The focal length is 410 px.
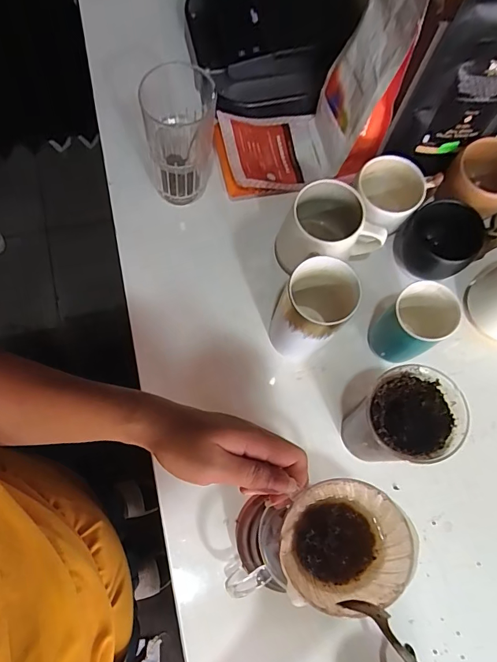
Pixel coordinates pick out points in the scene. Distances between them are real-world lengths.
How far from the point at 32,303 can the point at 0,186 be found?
503 millimetres

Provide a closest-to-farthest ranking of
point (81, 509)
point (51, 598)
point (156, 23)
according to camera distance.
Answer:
1. point (51, 598)
2. point (81, 509)
3. point (156, 23)

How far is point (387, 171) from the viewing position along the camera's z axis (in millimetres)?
579

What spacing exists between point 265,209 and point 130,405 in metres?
0.37

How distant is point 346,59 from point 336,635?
638 mm

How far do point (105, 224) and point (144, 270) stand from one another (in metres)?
1.19

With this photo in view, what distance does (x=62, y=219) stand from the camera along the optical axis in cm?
163.0

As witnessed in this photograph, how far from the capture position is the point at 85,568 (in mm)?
294

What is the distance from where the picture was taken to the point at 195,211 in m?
0.59

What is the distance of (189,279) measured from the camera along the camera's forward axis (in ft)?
1.79

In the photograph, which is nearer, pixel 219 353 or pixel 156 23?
pixel 219 353

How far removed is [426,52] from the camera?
0.53m

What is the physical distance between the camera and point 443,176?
55.4cm

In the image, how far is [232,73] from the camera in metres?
0.62

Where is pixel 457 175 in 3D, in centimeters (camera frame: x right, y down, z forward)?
(23.6, -16.4, 57.5)

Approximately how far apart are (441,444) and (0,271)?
161.9 cm

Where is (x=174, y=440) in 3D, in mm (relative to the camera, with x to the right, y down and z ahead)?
(-55, 82, 283)

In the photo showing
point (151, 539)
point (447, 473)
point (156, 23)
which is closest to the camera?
point (447, 473)

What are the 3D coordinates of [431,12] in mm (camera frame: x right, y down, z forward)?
(163, -282, 498)

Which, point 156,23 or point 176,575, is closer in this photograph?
point 176,575

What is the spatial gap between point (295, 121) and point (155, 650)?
1341mm

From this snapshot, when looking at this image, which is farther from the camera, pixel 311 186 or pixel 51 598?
pixel 311 186

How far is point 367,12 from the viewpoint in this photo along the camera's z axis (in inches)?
21.50
